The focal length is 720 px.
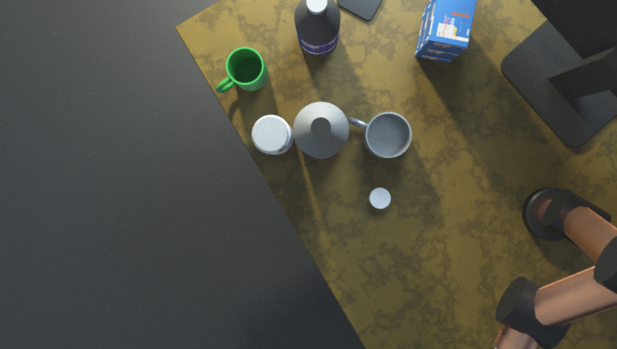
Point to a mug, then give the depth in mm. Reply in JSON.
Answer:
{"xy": [244, 70], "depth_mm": 1353}

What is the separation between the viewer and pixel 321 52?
129.6 centimetres

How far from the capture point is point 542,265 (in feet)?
4.436

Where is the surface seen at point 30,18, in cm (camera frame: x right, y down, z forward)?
(-79.1, -44.5, 204.3)

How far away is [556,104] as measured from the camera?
4.386 ft

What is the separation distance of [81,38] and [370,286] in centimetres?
118.6

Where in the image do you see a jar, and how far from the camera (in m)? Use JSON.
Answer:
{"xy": [272, 135], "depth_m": 1.209}

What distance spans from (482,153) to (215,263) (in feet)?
3.144

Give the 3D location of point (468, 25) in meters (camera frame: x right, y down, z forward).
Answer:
(0.262, -0.243, 1.170)

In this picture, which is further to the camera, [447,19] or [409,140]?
[409,140]

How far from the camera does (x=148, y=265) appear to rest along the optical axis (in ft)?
6.719

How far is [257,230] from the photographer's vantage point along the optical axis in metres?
2.040

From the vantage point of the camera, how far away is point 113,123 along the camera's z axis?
2043 mm

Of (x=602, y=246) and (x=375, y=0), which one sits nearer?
(x=602, y=246)

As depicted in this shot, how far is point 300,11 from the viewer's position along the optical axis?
1.142 meters

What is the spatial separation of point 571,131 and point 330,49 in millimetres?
474

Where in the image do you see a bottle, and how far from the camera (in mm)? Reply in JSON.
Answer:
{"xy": [321, 129], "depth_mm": 1046}

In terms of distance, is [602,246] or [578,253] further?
[578,253]

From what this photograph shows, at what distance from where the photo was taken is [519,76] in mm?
1337

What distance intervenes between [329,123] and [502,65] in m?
0.461
